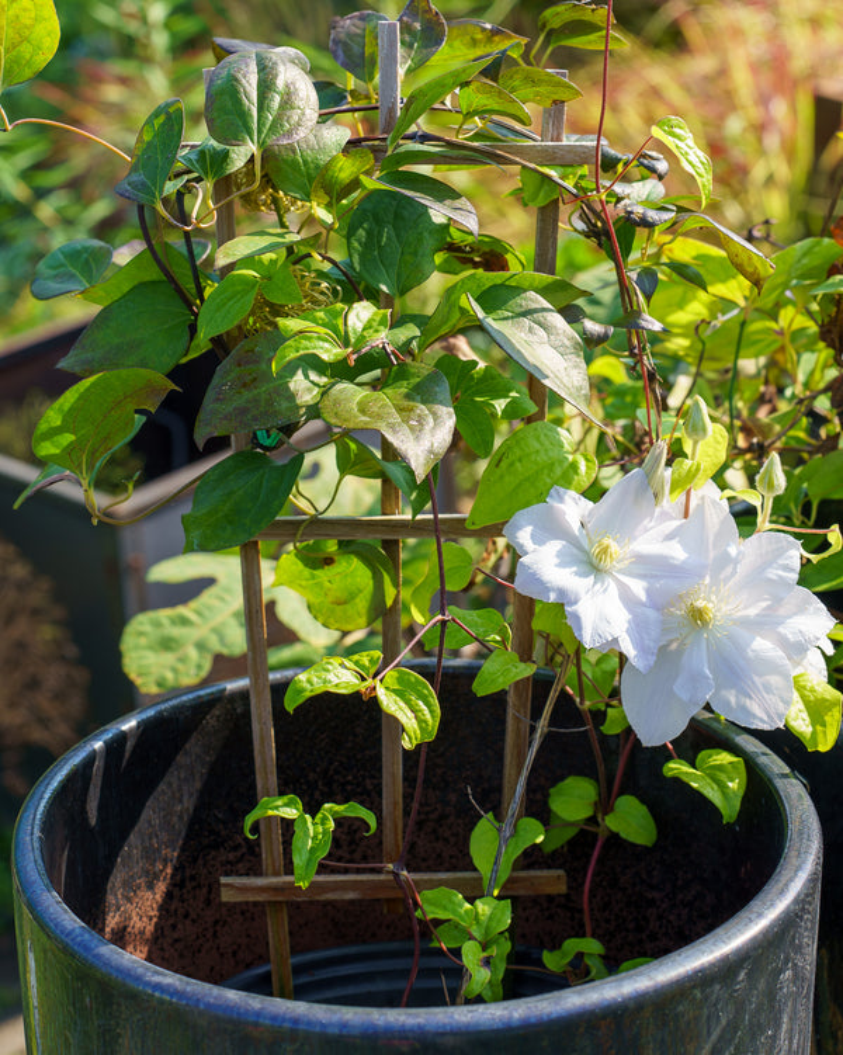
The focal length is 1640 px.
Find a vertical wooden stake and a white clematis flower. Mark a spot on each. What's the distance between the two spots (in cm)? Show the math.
Vertical wooden stake: at (389, 505), depth ≈ 104.9 cm
White clematis flower: at (728, 634), depth ≈ 92.2 cm
Difference in the image plane ≈ 20.7 cm
Depth difference = 104.9 - 92.2 = 12.7 cm
Total distance = √(difference in the image plane² + depth difference²) = √(20.7² + 12.7²) = 24.3 cm
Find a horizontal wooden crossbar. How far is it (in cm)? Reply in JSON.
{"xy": [382, 885], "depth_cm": 103.8}
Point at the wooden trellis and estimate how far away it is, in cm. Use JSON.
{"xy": [388, 541], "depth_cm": 104.7}
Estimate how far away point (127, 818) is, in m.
1.03
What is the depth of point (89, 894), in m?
1.00
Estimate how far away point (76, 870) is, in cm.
98.2
